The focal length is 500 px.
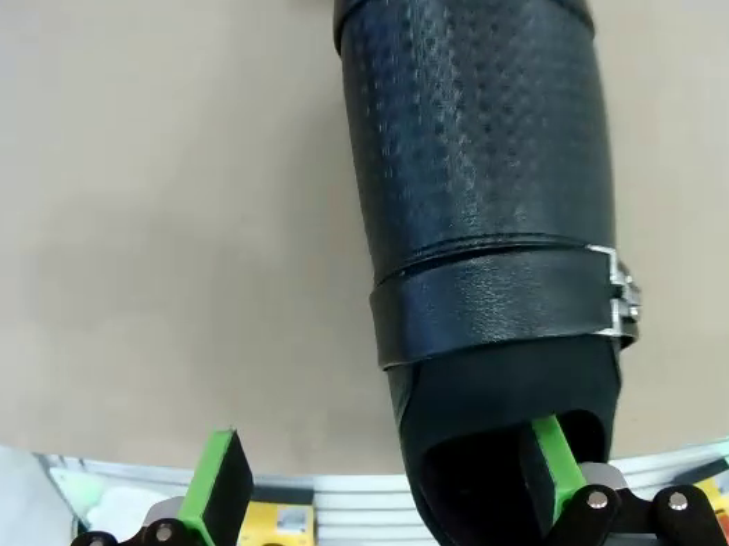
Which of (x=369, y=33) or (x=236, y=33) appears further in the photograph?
(x=236, y=33)

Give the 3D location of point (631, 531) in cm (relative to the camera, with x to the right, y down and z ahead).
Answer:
(5.5, 5.3, 8.4)

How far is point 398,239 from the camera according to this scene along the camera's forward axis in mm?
129

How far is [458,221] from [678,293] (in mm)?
157

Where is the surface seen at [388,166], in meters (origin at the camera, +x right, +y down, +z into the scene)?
(0.006, -0.028, 0.130)

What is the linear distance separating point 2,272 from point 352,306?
179 millimetres

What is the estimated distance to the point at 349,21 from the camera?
0.131 meters

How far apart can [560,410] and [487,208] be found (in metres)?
0.053

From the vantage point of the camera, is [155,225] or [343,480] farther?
[343,480]

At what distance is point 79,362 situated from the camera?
233 millimetres

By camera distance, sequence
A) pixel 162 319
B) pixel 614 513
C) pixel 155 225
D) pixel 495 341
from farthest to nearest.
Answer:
pixel 162 319, pixel 155 225, pixel 495 341, pixel 614 513

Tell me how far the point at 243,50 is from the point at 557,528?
0.174 meters

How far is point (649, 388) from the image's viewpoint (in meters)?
0.236

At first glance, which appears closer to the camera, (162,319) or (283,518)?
(162,319)

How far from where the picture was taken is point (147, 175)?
7.42 inches

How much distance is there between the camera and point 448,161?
12.1 centimetres

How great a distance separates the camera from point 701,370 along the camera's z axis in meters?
0.231

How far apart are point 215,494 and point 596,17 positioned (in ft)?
0.651

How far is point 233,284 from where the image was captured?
0.211 metres

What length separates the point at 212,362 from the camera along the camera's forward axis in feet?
0.756

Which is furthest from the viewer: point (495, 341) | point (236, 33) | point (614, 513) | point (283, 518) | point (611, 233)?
point (283, 518)

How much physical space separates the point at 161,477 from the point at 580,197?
19.86 inches

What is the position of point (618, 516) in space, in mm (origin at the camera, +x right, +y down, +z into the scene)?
(53, 50, 87)
